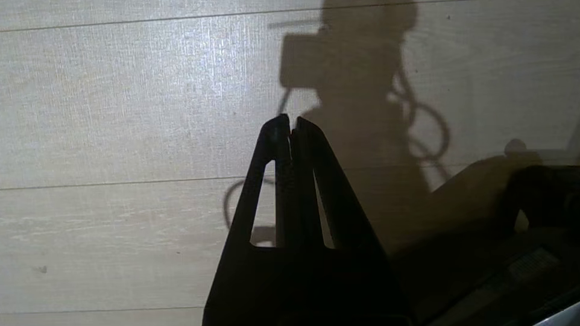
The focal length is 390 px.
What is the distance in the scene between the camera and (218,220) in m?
0.514

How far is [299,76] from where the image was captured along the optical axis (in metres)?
0.459

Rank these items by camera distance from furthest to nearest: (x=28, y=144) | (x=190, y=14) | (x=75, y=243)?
(x=75, y=243) > (x=28, y=144) > (x=190, y=14)

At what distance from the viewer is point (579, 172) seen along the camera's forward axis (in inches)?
17.74

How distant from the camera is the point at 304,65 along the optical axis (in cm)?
45.5

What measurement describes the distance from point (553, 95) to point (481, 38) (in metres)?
0.116

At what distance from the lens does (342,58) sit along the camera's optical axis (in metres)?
0.455

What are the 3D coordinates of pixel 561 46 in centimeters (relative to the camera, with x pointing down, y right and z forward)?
(-13.4, 30.8, 46.8)

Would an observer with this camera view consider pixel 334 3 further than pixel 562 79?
No

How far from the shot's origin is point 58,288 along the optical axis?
1.769ft

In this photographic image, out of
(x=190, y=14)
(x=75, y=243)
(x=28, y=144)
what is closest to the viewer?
(x=190, y=14)

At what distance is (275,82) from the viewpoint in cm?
46.0

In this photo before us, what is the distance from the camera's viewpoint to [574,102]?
1.615 feet

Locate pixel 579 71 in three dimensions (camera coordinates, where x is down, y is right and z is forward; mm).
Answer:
(-107, 335, 479)

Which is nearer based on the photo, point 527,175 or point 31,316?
point 527,175

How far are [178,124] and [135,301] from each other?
0.901ft

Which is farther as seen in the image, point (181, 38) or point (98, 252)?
point (98, 252)

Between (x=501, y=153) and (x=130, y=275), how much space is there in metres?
0.514

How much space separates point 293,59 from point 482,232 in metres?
0.339

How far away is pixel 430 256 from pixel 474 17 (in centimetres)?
30.4

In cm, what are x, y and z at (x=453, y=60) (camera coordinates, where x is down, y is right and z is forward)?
(-11.9, 18.7, 46.5)

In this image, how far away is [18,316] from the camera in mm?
553

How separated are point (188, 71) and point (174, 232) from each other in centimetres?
21.5
